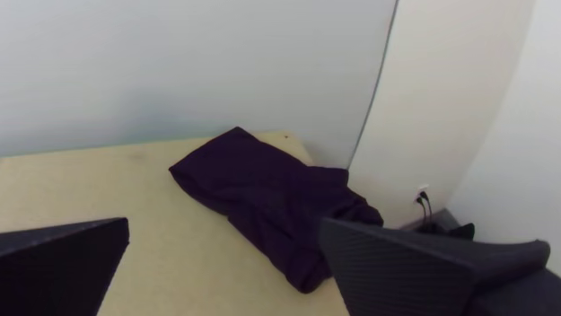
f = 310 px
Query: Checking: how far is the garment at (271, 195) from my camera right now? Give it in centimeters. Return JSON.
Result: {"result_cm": 41.2}
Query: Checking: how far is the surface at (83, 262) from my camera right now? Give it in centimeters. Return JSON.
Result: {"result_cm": 6.6}
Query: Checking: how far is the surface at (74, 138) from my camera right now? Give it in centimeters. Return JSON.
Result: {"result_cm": 51.2}
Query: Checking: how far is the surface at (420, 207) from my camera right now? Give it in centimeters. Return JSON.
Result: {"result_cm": 145.3}
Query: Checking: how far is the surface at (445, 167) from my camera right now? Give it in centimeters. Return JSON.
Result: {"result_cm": 129.1}
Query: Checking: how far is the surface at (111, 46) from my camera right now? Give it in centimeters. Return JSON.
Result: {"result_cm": 44.7}
